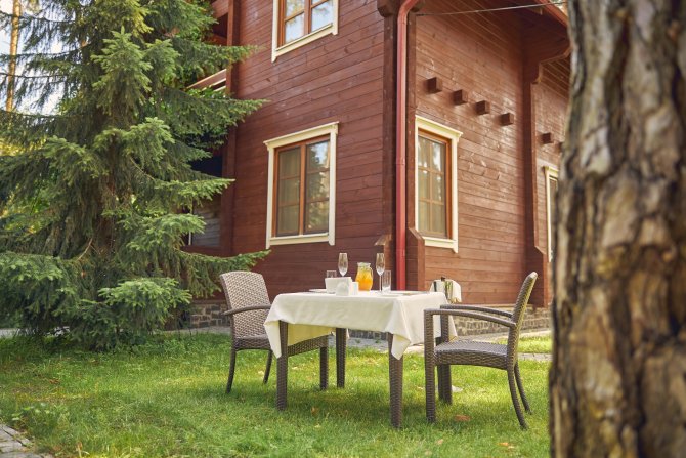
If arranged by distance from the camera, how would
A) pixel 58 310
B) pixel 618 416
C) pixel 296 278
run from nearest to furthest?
pixel 618 416 → pixel 58 310 → pixel 296 278

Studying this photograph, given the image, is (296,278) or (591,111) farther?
(296,278)

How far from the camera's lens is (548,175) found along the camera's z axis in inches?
396

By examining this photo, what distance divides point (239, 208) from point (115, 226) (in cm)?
311

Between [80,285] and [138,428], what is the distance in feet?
10.3

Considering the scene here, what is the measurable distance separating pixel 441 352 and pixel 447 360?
5 centimetres

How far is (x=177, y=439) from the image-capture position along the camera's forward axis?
9.04 feet

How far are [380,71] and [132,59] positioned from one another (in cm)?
304

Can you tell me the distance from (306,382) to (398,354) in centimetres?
142

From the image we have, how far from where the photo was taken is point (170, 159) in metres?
6.79

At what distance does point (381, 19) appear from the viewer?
7328mm

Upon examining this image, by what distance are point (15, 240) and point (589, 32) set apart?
20.2 ft

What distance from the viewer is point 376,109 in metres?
7.25

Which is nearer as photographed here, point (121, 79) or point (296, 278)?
point (121, 79)

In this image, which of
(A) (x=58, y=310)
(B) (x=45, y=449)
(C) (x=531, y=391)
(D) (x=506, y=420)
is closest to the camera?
(B) (x=45, y=449)

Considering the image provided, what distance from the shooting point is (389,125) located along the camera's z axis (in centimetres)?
704

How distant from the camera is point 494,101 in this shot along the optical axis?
9047mm

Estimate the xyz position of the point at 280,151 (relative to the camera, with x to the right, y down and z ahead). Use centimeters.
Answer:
(-94, -117, 867)

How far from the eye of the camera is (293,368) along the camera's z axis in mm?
4906

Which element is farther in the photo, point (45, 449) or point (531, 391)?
point (531, 391)

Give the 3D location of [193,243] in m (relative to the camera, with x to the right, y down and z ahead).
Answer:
(-3.00, 0.29, 11.56)

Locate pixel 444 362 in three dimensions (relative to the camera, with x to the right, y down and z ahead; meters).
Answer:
(0.56, 0.73, 3.16)

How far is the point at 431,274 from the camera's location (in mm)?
7523
